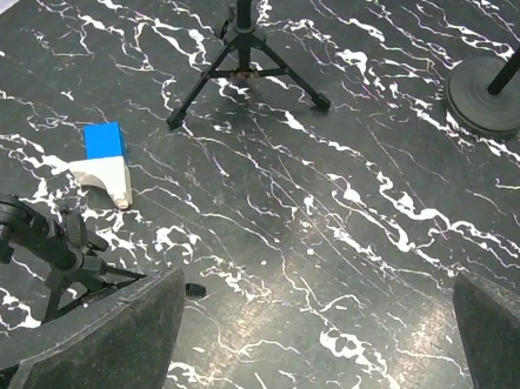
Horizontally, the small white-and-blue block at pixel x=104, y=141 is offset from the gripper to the left.
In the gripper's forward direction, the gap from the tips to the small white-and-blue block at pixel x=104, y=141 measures 26.8 centimeters.
